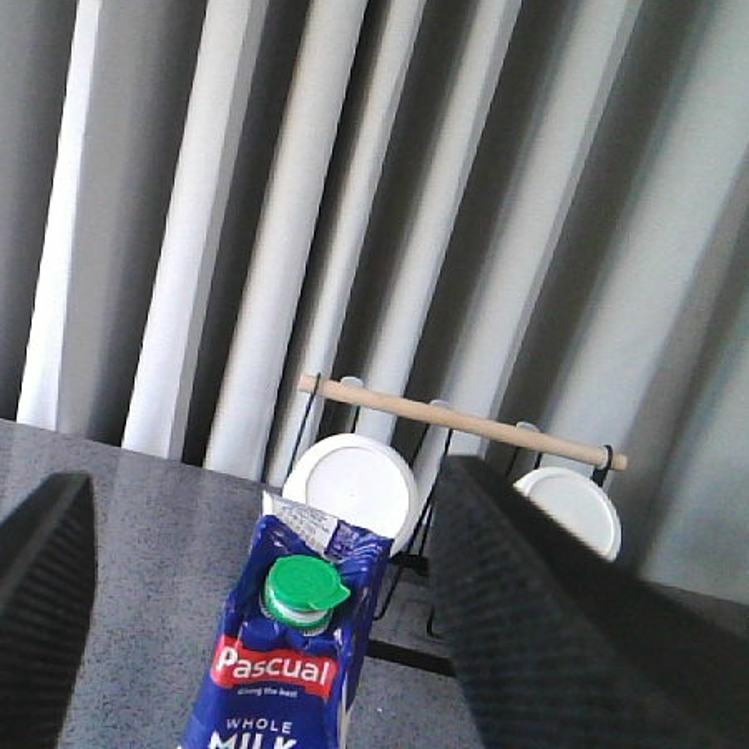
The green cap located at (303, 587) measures 3 centimeters across.
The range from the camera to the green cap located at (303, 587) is 34 centimeters.
